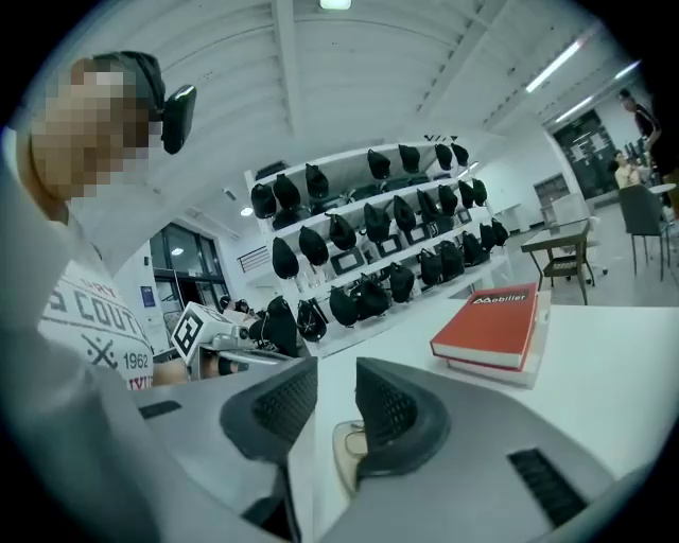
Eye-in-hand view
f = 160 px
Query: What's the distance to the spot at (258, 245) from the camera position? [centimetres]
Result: 589.6
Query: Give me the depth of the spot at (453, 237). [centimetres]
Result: 105.5
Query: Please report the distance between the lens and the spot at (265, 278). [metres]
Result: 5.901
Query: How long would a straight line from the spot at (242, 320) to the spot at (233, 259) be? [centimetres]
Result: 491.6
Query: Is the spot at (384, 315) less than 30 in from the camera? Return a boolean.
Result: False
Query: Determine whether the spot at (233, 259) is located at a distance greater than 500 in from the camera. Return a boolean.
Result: False
